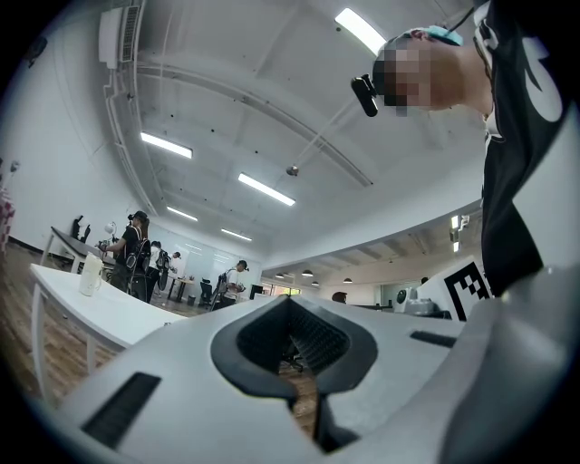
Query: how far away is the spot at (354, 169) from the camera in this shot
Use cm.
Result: The depth is 237.7 cm.
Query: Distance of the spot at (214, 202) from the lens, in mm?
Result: It's about 4678 mm away.
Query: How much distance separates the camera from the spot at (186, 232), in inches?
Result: Maybe 191.7 in.
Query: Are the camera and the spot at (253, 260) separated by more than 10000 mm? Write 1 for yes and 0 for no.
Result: 0
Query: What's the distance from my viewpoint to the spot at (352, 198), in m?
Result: Around 3.018 m.
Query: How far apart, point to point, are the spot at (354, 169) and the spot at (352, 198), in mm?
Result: Approximately 800 mm.
